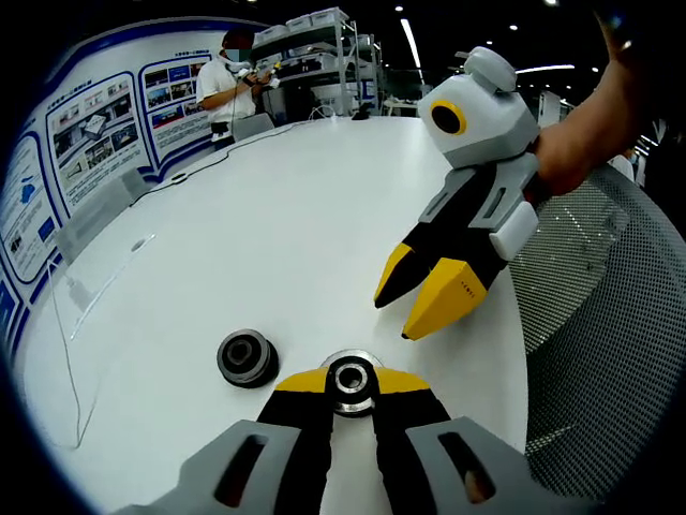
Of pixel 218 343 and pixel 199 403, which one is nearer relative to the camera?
pixel 199 403

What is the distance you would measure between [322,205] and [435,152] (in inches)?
15.32

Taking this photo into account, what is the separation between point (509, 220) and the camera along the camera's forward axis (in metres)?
0.092

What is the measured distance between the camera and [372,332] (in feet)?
0.539

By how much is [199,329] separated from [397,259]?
18.4 cm

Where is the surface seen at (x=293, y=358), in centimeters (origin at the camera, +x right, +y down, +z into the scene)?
(-4.0, 6.9, 15.1)

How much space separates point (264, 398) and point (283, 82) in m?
2.706

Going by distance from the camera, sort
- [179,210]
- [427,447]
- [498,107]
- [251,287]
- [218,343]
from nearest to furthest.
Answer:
[427,447] → [498,107] → [218,343] → [251,287] → [179,210]

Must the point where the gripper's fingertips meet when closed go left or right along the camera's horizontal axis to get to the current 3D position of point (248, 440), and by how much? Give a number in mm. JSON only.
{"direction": "left", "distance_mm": 32}

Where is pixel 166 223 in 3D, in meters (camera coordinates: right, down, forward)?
(-0.383, -0.084, 0.361)

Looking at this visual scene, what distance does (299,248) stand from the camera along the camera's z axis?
0.811 feet

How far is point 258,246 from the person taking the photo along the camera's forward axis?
0.258 metres

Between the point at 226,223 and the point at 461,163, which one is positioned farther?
the point at 226,223

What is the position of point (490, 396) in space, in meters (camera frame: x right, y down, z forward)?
(0.096, 0.090, 0.112)

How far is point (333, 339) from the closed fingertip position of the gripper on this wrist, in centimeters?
4.9

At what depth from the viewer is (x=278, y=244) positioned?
0.845 ft

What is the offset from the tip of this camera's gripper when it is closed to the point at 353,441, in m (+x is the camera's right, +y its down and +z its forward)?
(-0.001, 0.048, -0.010)

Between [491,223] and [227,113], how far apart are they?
1626mm

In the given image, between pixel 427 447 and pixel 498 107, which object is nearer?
pixel 427 447

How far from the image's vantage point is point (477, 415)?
105 mm

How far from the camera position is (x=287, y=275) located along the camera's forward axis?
0.217m

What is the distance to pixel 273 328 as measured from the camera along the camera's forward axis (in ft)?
0.564

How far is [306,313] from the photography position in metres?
0.182

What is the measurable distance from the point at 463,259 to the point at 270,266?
18.7 cm

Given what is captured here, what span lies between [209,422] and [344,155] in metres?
0.567

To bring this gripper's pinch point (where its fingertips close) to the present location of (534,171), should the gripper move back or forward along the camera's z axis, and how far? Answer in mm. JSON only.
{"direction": "back", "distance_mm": 25}

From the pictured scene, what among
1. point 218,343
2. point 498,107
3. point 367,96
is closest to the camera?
point 498,107
